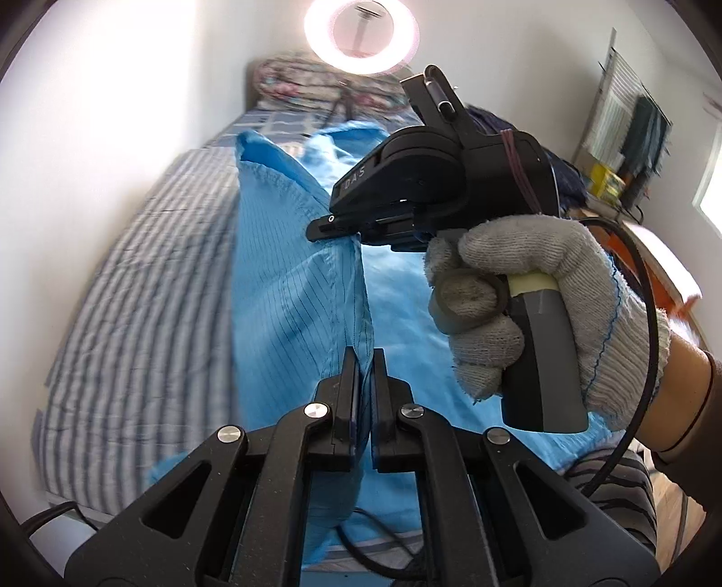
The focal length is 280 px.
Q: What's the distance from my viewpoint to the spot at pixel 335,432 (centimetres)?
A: Approx. 7.3 cm
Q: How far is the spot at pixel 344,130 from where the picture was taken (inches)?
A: Approx. 22.9 in
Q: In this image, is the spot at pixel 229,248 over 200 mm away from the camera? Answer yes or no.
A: Yes
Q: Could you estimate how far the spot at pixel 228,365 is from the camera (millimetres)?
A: Approx. 248 mm
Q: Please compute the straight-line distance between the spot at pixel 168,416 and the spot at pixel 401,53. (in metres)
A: Approx. 0.868 m
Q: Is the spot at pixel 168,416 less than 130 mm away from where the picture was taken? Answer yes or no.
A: No
